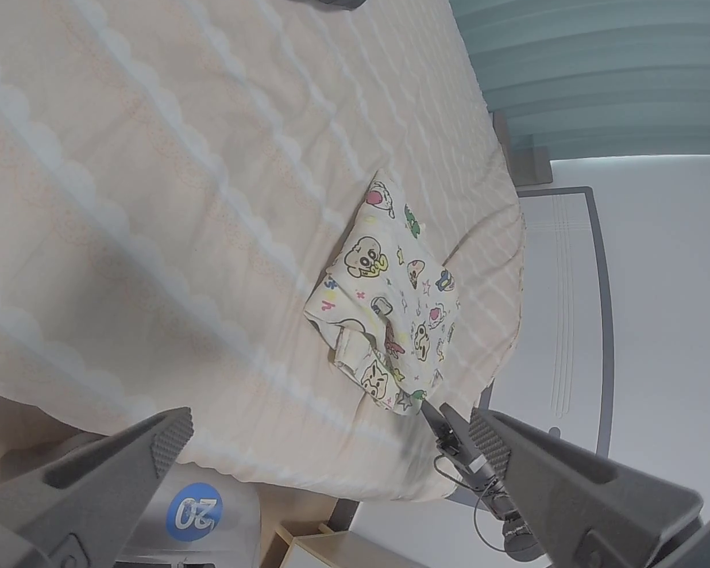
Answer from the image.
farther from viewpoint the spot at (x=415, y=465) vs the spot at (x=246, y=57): spot at (x=415, y=465)
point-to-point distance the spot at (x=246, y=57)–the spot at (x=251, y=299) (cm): 20.3
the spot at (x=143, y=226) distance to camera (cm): 15.1
